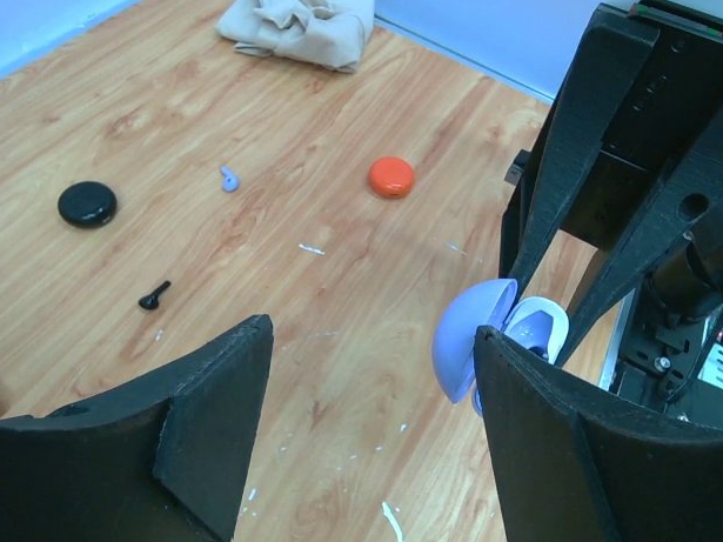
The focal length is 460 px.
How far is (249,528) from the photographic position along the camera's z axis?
0.326 meters

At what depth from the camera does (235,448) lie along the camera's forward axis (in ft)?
0.379

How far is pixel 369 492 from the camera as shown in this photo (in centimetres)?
34.6

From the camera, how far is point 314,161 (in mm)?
510

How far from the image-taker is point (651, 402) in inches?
16.08

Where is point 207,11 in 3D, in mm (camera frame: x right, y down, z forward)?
(-211, -356, 629)

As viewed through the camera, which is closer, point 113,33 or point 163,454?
point 163,454

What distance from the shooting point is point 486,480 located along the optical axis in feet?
1.180

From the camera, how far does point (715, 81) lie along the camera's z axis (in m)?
0.145

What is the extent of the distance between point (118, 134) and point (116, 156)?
3.3 centimetres

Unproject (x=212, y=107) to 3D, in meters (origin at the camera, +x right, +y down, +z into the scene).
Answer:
(-0.173, -0.190, 0.535)

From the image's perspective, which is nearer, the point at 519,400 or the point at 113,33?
the point at 519,400

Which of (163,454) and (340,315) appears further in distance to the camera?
(340,315)

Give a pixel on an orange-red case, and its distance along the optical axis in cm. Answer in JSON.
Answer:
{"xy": [392, 176], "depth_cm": 48.7}

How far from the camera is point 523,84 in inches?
27.79

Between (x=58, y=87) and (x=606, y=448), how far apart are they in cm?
63.8

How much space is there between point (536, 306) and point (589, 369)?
31.1 centimetres

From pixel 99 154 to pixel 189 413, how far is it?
485mm
